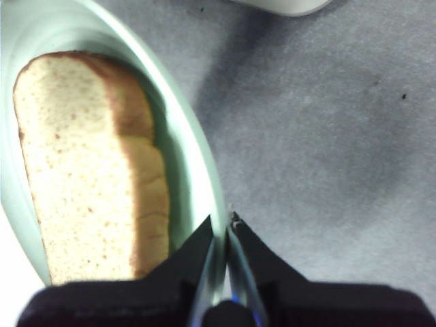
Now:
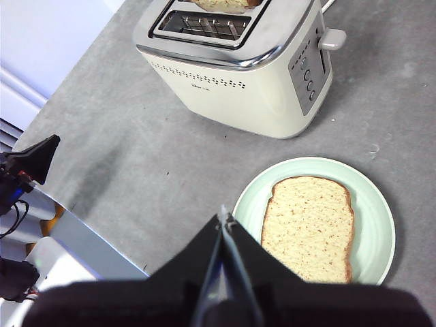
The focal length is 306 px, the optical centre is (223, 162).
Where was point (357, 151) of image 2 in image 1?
[421, 41]
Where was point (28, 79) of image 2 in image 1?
out of view
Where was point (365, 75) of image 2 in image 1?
out of view
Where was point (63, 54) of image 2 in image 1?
out of view
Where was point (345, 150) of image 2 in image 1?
[399, 38]
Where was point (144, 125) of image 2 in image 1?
out of view
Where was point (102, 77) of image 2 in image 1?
out of view
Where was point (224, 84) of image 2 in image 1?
out of view
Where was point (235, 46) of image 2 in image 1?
out of view
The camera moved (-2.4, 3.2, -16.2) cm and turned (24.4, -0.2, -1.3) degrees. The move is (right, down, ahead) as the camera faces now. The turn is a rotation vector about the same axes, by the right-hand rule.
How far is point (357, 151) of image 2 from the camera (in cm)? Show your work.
Match in image 1: (421, 41)
Lens distortion: small
Corrected for the turn = (421, 41) rotated by (-24.4, 0.2, 1.3) degrees = (410, 181)
Disparity in x = 410 − 357 = 53 px
Pixels from centre = 410 − 223 = 187 px
Depth = (focal length × move right − pixels from centre × move ahead) / disparity = (306 × (-2.4) − 187 × (-16.2)) / 53 = (-734.4 − (-3029.4)) / 53 = 2295 / 53 = 43.3 cm
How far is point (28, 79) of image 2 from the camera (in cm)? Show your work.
Match in image 1: out of view, so can't triangulate
Depth ≈ 135.8 cm
